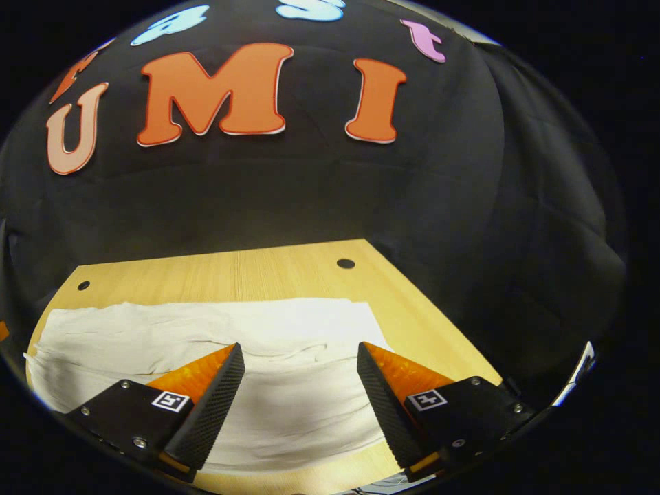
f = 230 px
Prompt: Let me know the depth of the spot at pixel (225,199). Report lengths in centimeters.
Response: 49.7

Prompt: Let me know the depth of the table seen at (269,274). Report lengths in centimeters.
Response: 51.9

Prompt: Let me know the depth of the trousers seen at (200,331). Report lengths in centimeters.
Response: 31.1

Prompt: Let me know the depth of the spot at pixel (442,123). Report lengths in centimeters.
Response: 60.3

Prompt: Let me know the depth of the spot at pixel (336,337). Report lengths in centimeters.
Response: 35.7

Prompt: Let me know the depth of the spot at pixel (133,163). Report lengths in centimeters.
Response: 32.7

